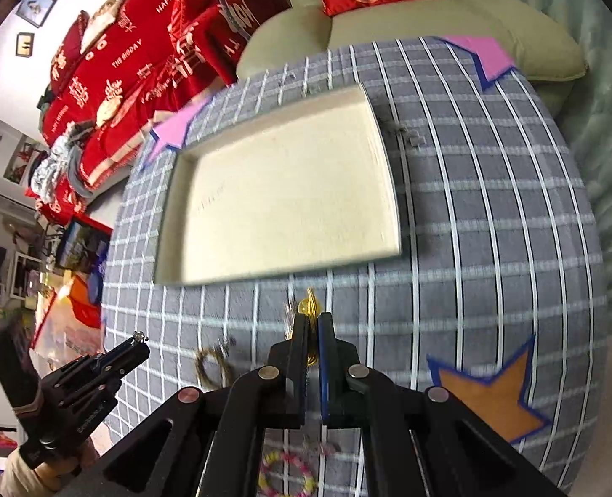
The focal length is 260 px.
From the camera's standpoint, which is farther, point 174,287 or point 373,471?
point 174,287

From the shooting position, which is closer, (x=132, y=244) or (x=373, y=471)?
(x=373, y=471)

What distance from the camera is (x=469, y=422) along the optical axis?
0.05 m

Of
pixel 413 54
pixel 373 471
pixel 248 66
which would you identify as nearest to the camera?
pixel 373 471

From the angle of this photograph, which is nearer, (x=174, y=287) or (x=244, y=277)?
(x=244, y=277)

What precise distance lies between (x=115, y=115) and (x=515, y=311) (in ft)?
5.97

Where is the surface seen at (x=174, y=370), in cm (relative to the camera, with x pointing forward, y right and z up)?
(28.1, -17.3, -15.8)

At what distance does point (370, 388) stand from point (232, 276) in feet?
0.73

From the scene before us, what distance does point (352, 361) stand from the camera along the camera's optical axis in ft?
0.27

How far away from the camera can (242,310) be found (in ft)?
0.87

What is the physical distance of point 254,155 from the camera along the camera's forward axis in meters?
0.32

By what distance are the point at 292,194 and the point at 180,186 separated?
19.2 centimetres

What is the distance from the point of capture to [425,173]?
0.754 ft

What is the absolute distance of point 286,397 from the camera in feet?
0.23

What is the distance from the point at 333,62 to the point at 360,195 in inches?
9.99

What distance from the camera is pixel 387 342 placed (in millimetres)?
202

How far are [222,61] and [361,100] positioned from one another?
673 millimetres

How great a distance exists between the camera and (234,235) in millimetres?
292

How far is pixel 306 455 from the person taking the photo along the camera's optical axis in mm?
194

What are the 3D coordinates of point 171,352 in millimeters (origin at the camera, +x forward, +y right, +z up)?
(290, -180, -137)

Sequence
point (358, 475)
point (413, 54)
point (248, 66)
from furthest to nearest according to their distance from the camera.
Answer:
1. point (248, 66)
2. point (413, 54)
3. point (358, 475)

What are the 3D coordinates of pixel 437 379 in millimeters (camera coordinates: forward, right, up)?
(176, 110, -109)

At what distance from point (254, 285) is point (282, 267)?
0.124ft
